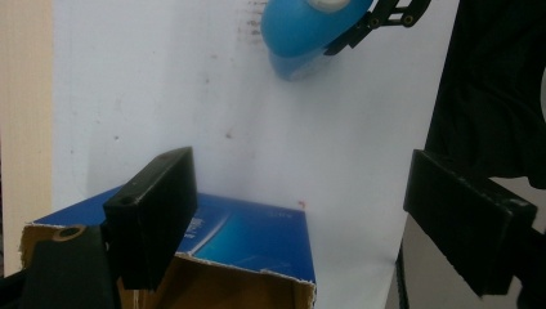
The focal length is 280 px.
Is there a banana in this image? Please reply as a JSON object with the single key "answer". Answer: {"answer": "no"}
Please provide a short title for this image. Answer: Robot Gripper Above a White Tabletop
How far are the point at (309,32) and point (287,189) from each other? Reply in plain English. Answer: From the point at (309,32) to point (287,189) it is 23.5 centimeters.
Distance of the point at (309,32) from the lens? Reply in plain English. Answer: The camera sees the point at (309,32) at a depth of 18.8 centimeters.
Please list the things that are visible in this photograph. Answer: The photograph shows an open blue cardboard box, a rounded blue object, a white surface, dark fabric and two black gripper fingers.
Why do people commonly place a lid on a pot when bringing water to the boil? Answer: A lid retains heat and steam, so the water boils sooner.
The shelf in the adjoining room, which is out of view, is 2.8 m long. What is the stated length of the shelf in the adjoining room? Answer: 2.8 m
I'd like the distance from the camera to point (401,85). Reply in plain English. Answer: Seen from the camera, point (401,85) lies at a depth of 35.4 centimeters.
